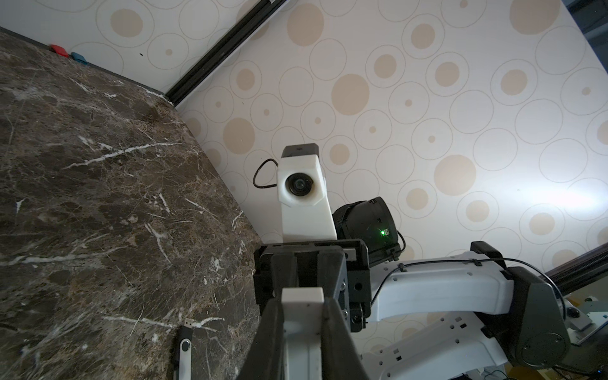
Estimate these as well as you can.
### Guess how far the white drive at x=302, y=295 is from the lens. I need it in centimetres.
Roughly 8.9 centimetres

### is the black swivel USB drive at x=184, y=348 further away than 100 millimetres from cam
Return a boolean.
True

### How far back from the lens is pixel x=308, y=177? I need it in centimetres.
Roughly 15.7 centimetres

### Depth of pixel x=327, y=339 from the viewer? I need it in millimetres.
Roughly 72 millimetres

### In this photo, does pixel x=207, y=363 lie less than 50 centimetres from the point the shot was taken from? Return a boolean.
True

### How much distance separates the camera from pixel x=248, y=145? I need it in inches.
Roughly 26.3 inches

